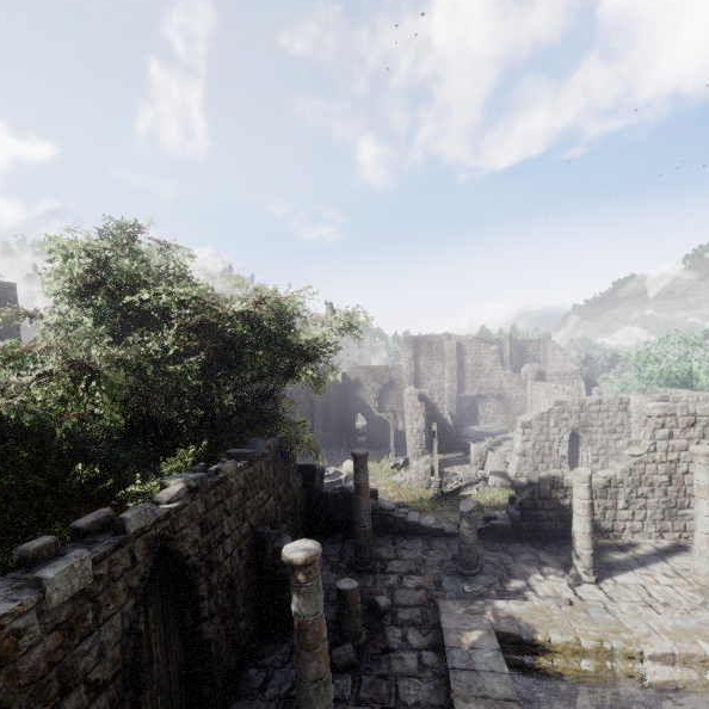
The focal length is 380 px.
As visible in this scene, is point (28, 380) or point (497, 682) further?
point (28, 380)

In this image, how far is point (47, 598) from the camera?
165 inches

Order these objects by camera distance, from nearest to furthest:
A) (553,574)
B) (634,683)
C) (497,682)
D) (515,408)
1. (497,682)
2. (634,683)
3. (553,574)
4. (515,408)

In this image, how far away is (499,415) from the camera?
1778 inches

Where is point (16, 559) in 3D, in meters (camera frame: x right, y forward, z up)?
(-4.19, 4.60, -2.56)

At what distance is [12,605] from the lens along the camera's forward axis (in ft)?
12.7

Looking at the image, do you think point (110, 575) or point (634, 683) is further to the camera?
point (634, 683)

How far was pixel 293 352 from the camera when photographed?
38.2 ft

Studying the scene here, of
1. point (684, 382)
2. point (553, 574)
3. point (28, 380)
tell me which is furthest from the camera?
point (684, 382)

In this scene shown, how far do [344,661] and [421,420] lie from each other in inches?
911

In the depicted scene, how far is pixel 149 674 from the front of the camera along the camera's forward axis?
19.9 ft

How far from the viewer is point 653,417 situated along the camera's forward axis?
1405 centimetres

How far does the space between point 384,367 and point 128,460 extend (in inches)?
1459

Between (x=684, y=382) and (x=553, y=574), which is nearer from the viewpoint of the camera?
(x=553, y=574)

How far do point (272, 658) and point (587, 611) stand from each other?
26.6ft

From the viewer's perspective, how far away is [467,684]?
749 cm

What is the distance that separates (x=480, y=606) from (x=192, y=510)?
798cm

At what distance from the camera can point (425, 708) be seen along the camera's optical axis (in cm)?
734

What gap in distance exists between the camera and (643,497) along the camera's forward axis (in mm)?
13848

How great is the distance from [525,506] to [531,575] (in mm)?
2863

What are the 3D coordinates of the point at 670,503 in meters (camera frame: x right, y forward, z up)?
(11.39, 13.73, -5.43)

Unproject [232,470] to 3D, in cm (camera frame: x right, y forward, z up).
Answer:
(-290, 891, -280)

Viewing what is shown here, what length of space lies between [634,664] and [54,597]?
11579 millimetres
